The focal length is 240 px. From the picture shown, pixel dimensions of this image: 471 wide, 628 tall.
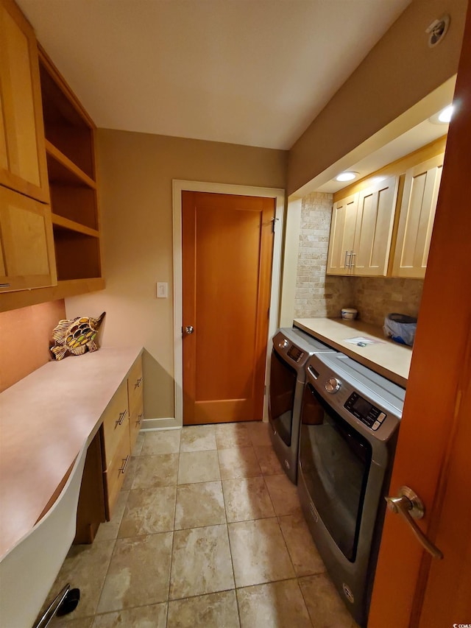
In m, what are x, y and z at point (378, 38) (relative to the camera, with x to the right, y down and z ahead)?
(0.59, -1.14, 1.01)

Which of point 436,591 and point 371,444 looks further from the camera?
point 371,444

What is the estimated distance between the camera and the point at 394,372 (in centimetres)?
110

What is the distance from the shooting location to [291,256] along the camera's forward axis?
210 cm

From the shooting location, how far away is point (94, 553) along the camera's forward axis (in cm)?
124

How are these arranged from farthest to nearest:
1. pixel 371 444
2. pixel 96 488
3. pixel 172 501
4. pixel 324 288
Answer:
pixel 324 288, pixel 172 501, pixel 96 488, pixel 371 444

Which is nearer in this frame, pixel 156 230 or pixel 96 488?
pixel 96 488

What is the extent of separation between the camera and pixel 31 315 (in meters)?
1.51

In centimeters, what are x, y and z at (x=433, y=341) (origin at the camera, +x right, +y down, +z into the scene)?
(42, 6, 52)

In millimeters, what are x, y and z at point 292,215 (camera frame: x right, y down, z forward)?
(480, -830, 2051)

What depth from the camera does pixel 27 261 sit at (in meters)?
1.02

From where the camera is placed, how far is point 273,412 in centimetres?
202

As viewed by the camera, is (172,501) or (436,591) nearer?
(436,591)

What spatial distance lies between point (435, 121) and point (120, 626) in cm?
256

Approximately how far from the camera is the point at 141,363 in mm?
2059

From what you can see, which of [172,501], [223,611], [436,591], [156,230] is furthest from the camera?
[156,230]

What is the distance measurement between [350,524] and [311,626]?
447 mm

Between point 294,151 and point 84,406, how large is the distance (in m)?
2.20

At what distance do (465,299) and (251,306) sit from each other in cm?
173

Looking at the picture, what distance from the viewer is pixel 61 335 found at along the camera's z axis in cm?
173

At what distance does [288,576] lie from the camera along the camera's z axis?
3.87 feet

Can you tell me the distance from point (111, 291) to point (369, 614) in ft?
7.08

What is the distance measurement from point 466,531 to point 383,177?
72.8 inches
